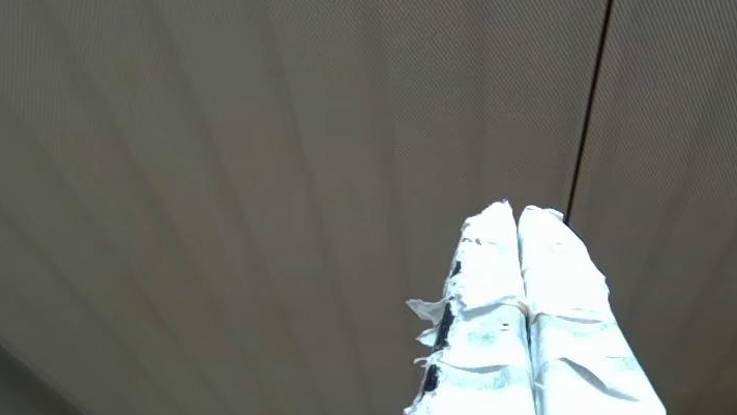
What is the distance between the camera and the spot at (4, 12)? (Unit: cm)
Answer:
31.9
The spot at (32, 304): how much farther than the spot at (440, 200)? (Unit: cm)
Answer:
13.6
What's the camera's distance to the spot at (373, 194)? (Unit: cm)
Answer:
38.6
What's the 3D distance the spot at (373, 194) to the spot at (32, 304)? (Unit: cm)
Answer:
29.1
